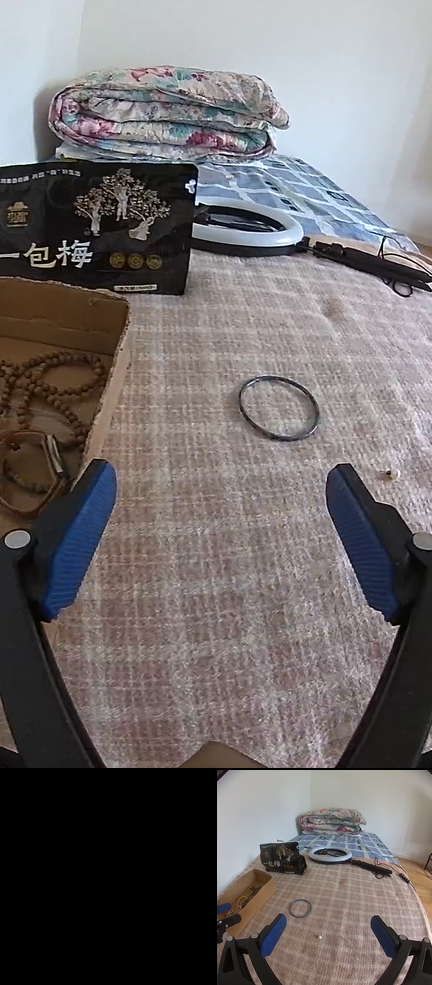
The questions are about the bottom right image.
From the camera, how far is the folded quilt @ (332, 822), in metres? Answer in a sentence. The folded quilt @ (332, 822) lies at roughly 1.01 m from the camera.
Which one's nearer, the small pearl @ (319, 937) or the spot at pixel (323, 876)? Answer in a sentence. Between the small pearl @ (319, 937) and the spot at pixel (323, 876), the lens is nearest to the small pearl @ (319, 937).
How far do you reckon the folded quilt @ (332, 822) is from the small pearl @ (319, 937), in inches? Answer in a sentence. From the folded quilt @ (332, 822) to the small pearl @ (319, 937) it is 43 in.
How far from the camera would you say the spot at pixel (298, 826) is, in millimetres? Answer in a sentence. In this image, the depth of the spot at pixel (298, 826) is roughly 1114 mm.
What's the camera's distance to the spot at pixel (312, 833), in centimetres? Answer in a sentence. The distance between the lens and the spot at pixel (312, 833) is 111 cm.
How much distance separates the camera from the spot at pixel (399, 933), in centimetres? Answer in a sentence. Relative to the camera, the spot at pixel (399, 933) sits at a depth of 20 cm.
